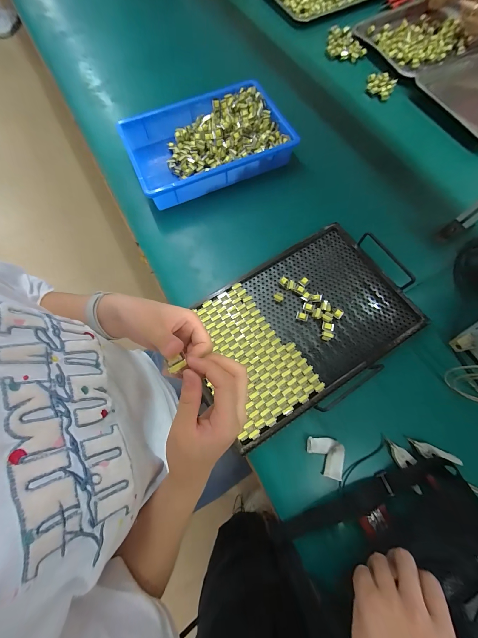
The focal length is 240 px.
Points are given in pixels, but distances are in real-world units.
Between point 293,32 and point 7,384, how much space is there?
1174mm

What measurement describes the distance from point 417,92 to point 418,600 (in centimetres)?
101.2

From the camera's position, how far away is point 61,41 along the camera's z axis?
779 millimetres

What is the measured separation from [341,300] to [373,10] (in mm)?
975

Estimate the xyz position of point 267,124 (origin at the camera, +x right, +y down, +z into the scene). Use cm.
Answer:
(6.6, -45.5, 55.7)

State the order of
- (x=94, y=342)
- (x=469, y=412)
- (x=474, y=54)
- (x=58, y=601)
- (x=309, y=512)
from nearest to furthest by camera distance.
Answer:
1. (x=58, y=601)
2. (x=94, y=342)
3. (x=309, y=512)
4. (x=469, y=412)
5. (x=474, y=54)

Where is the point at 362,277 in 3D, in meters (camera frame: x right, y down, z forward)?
(0.253, -0.084, 0.488)

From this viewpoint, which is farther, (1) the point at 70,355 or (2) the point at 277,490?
(2) the point at 277,490

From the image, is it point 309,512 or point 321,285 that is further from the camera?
point 321,285

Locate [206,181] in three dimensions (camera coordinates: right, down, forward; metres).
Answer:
(-0.071, -0.300, 0.520)

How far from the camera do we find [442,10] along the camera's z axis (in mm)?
664

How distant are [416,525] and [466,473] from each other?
132mm

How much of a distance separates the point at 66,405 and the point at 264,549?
0.760 m

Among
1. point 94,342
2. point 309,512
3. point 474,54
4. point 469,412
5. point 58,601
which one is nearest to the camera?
point 58,601

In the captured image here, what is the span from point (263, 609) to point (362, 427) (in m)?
0.474

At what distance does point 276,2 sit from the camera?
0.782 metres

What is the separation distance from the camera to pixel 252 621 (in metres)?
0.497

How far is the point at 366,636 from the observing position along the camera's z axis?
23.5 cm

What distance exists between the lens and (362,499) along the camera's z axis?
0.375 meters

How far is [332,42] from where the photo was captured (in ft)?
2.228

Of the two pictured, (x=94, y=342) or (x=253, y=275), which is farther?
(x=253, y=275)

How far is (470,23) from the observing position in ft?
2.077

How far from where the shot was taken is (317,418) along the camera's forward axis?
0.422 metres
